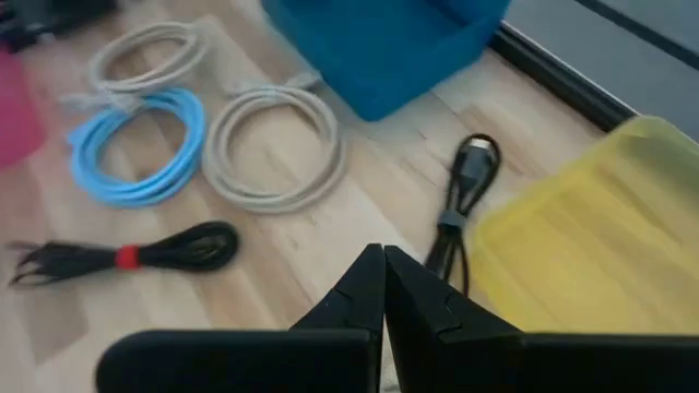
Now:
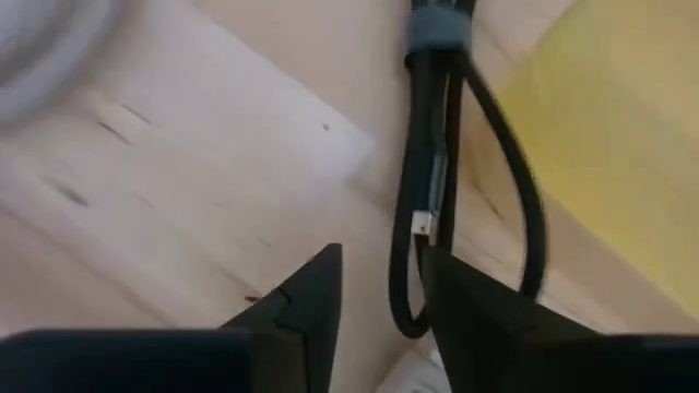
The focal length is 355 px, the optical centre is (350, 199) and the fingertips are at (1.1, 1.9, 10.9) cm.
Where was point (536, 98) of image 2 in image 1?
[489, 258]
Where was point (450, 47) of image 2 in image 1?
[453, 226]
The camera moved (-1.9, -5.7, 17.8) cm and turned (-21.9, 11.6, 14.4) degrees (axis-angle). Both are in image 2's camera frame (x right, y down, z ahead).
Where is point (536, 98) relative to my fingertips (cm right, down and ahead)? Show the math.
Same point in image 1: (489, 258)
Lens distortion: small
With the camera's turn undone = (489, 258) rotated by (21.9, -11.6, -14.4) degrees = (407, 95)
Parallax in x = 407 − 536 = -129 px
Pixels from centre = 407 − 350 = 57 px
Depth = (focal length × move right − pixels from centre × move ahead) / parallax = (355 × (-1.9) − 57 × 17.8) / (-129) = (-674.5 − 1014.6) / (-129) = -1689.1 / (-129) = 13.1 cm
Right of the camera = (x − centre x) × depth / focal length = (536 − 350) × 13.1 / 355 = 6.9 cm
Down from the camera = (y − centre y) × depth / focal length = (98 − 199) × 13.1 / 355 = -3.7 cm
From the fingertips = (right, down, depth) − fingertips = (6.9, -3.7, 13.1) − (1.1, 1.9, 10.9) = (5.8, -5.6, 2.2) cm
Would closing now pinch that exact spot? no
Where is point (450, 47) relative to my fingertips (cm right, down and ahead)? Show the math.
Same point in image 1: (453, 226)
Lens distortion: small
With the camera's turn undone = (453, 226) rotated by (21.9, -11.6, -14.4) degrees = (368, 71)
Parallax in x = 368 − 450 = -82 px
Pixels from centre = 368 − 350 = 18 px
Depth = (focal length × move right − pixels from centre × move ahead) / parallax = (355 × (-1.9) − 18 × 17.8) / (-82) = (-674.5 − 320.4) / (-82) = -994.9 / (-82) = 12.1 cm
Right of the camera = (x − centre x) × depth / focal length = (450 − 350) × 12.1 / 355 = 3.4 cm
Down from the camera = (y − centre y) × depth / focal length = (47 − 199) × 12.1 / 355 = -5.2 cm
From the fingertips = (right, down, depth) − fingertips = (3.4, -5.2, 12.1) − (1.1, 1.9, 10.9) = (2.3, -7.1, 1.2) cm
Would closing now pinch that exact spot? no
